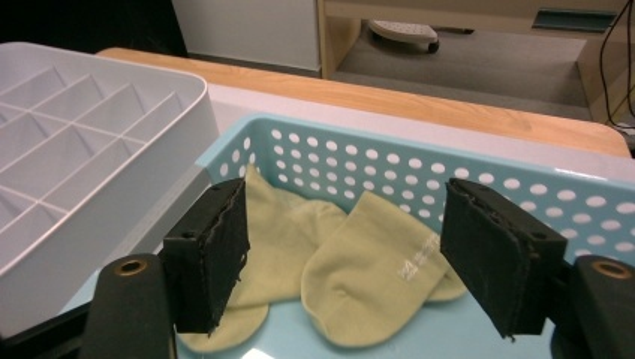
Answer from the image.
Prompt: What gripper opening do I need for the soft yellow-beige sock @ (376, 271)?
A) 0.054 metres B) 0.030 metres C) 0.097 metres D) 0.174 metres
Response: C

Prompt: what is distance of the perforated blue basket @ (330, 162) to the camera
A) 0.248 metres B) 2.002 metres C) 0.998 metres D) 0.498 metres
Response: A

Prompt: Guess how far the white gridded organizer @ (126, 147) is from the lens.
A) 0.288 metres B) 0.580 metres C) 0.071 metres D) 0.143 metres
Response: A

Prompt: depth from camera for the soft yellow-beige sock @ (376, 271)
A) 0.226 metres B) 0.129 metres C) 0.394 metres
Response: A

